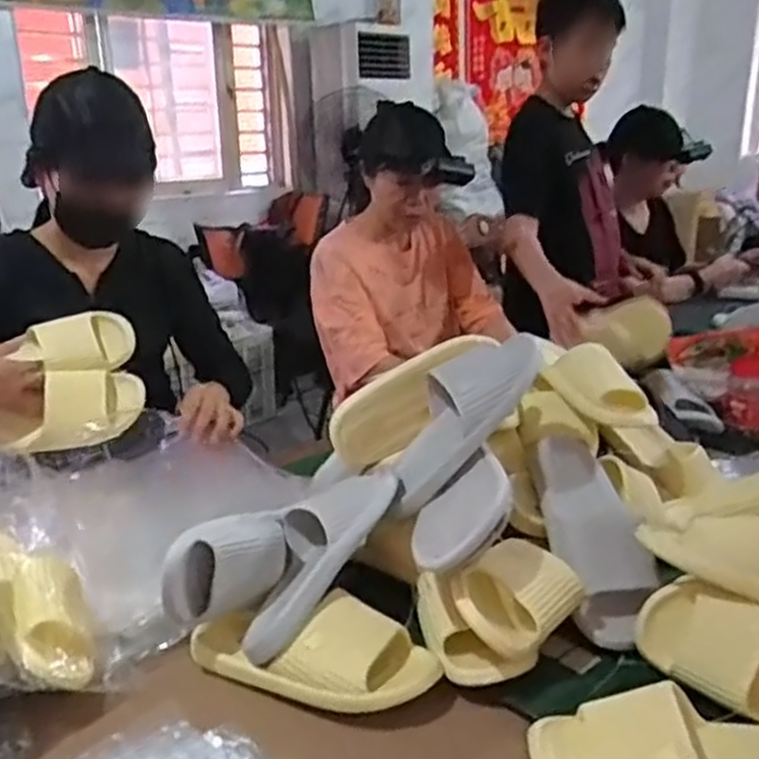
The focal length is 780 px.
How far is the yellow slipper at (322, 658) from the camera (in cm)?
78.3
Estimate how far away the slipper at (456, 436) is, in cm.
92.3
